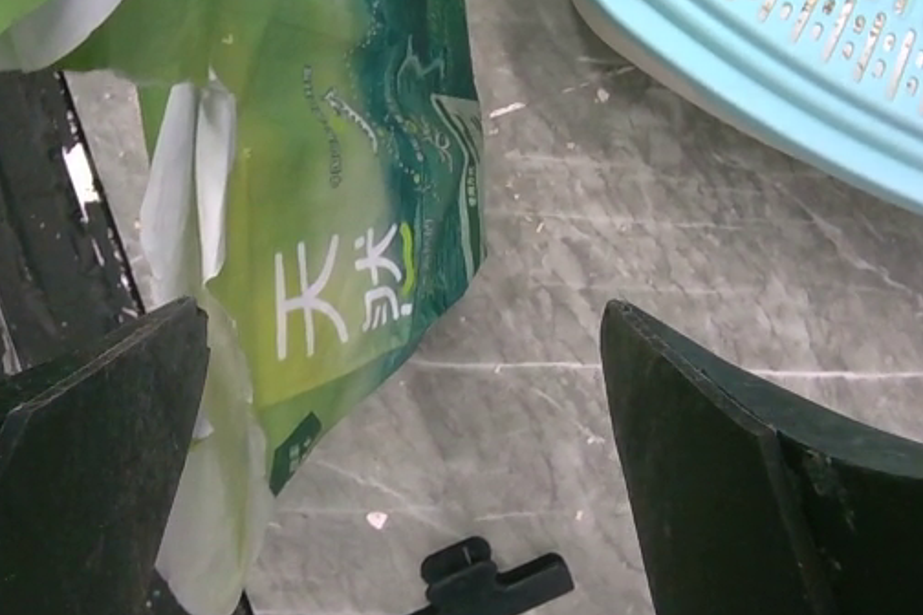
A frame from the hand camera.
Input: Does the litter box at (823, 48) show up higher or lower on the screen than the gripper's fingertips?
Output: Higher.
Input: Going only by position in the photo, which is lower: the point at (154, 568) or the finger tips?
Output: The point at (154, 568).
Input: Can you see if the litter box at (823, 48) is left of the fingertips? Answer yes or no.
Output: No.
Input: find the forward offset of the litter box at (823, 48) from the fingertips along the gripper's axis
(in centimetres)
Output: 14.5 cm.
